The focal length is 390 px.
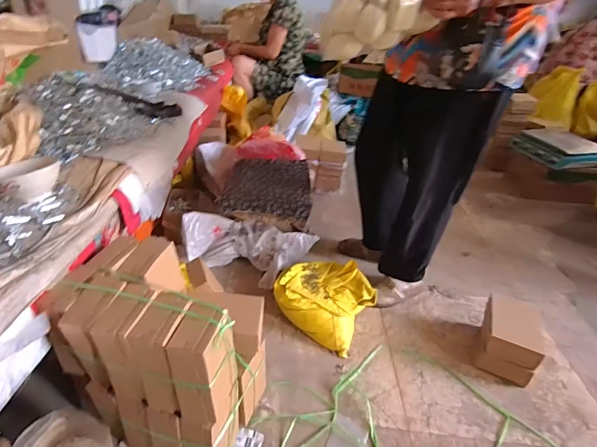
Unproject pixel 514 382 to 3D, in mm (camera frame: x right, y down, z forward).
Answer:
(561, 416, 1132)

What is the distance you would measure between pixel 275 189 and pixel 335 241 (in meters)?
0.405

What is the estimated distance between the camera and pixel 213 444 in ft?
2.435

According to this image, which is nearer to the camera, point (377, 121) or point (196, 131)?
point (377, 121)

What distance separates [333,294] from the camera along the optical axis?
118.3cm

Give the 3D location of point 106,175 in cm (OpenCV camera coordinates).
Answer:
(-50.2, -12.4, 95.3)

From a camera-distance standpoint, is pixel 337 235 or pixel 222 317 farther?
pixel 337 235

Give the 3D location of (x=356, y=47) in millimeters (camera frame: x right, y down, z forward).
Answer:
(118, -379, 825)

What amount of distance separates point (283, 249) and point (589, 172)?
159.5cm

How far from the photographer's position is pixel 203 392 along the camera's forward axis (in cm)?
67.4

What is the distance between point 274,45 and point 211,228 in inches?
60.75

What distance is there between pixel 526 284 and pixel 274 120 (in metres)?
1.464

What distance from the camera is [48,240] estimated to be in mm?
735

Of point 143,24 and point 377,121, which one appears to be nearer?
point 377,121

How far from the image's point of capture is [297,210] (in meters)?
1.266

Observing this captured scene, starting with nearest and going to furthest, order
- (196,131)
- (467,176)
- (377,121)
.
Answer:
(467,176)
(377,121)
(196,131)

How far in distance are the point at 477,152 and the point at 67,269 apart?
0.977 meters

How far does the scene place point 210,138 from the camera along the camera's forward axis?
6.594 ft

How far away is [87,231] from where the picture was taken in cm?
80.0

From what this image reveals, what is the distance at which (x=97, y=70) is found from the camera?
69.55 inches

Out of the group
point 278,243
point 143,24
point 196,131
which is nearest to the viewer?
point 278,243

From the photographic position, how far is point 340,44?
833 millimetres

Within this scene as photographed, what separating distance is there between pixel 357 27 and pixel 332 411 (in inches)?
34.28
